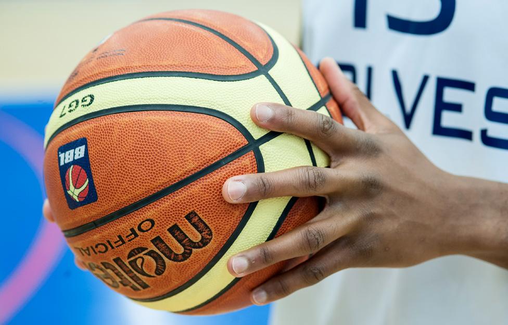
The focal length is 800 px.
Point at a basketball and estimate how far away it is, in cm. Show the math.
Position in the image: (177, 155)
Opposite edges: (129, 297), (227, 14)
Size in the image = √((227 - 129)² + (297 - 14)²) = 299 px
Real size ≈ 23.9 cm
Distance from the camera = focal length · real size / size in the image = 800 · 23.9 / 299 = 63.9 cm
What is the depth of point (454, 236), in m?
0.689
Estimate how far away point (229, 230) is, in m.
0.630
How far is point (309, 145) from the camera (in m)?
0.646
